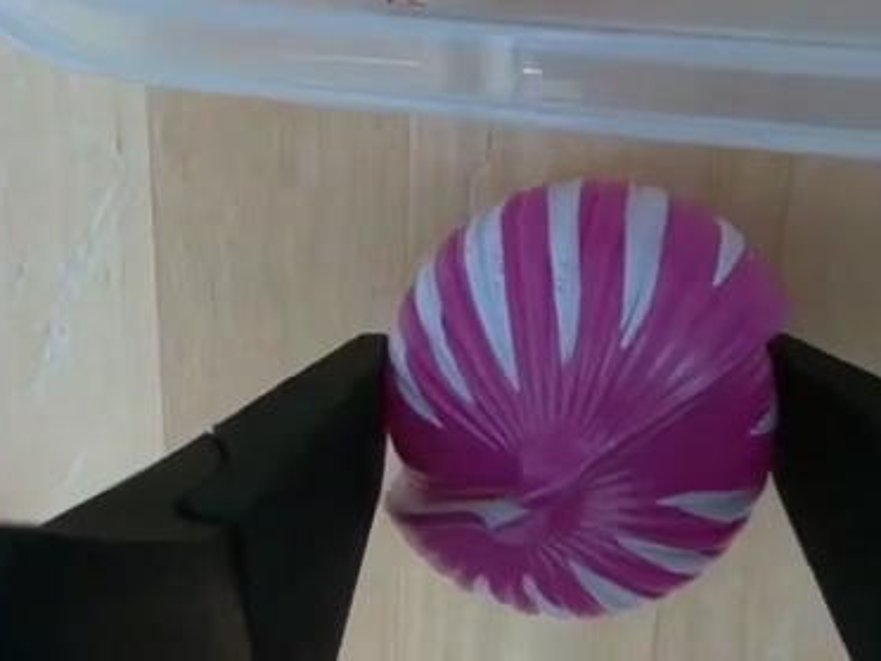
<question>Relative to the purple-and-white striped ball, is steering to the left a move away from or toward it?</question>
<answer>away from</answer>
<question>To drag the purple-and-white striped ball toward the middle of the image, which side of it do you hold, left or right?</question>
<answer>left</answer>
